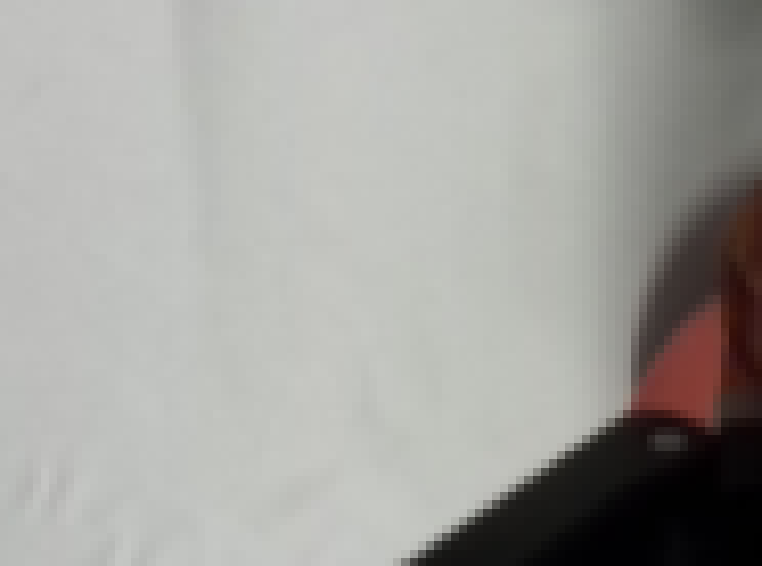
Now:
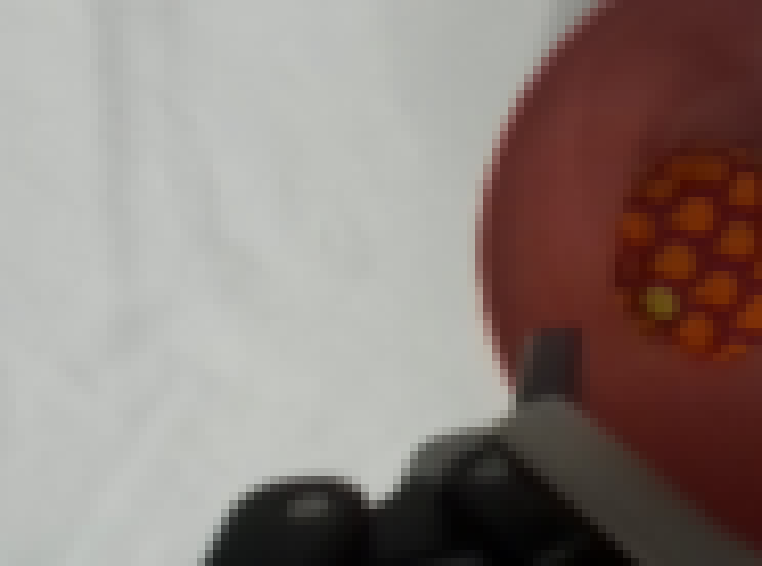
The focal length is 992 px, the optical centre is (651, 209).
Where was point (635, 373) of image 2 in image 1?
hidden
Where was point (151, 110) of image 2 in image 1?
[315, 319]
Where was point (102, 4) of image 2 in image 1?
[272, 234]
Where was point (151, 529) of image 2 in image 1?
out of view
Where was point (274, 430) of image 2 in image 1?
out of view
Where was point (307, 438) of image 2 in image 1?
out of view
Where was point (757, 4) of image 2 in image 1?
out of view
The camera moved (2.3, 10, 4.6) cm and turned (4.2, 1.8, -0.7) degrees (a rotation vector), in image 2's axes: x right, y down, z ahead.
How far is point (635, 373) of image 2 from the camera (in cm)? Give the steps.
Match in image 1: hidden, so can't triangulate
Depth by eye ≈ 31.8 cm
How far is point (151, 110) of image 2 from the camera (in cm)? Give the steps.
Match in image 1: (315, 319)
Lens distortion: small
Without the rotation = (315, 319) rotated by (-4.2, -1.8, 0.7) degrees = (274, 391)
Shift in y = 391 − 110 = 281 px
Pixels from centre = 391 − 209 = 182 px
Depth = (focal length × move down − pixels from centre × move ahead) / shift = (992 × 10 − 182 × 4.6) / 281 = (9920 − 837.2) / 281 = 9082.8 / 281 = 32.3 cm
